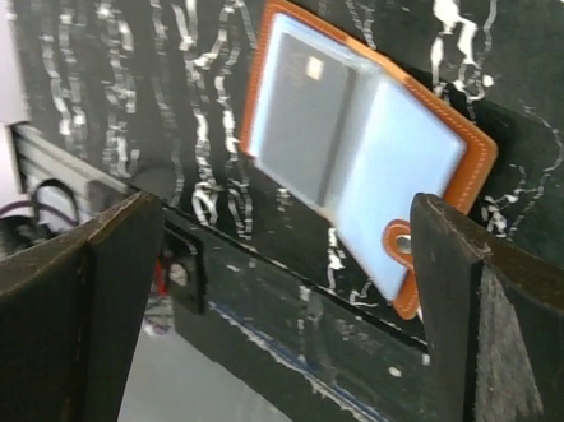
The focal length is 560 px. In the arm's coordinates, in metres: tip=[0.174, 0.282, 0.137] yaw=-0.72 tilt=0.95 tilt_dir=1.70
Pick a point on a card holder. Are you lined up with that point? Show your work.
Card holder: pixel (352, 137)
Where the gripper would land if lowered vertically: (504, 119)
Error right in the image ≈ -0.073 m
Error up in the image ≈ -0.021 m
Image right, in the arm's axes = (cos(yaw), sin(yaw)) = (cos(-0.72), sin(-0.72)) = (0.752, -0.659)
Image up, in the arm's axes = (-sin(yaw), cos(yaw)) = (0.659, 0.752)
Move = error right × image right + error up × image up = -0.073 × (0.752, -0.659) + (-0.021) × (0.659, 0.752) = (-0.069, 0.032) m
Goal = tip + move = (0.174, 0.282) + (-0.069, 0.032) = (0.105, 0.314) m
Distance to move = √((-0.069)² + 0.032²) = 0.076 m
Lined up (within 0.02 m)? 0.076 ≥ 0.02, so no
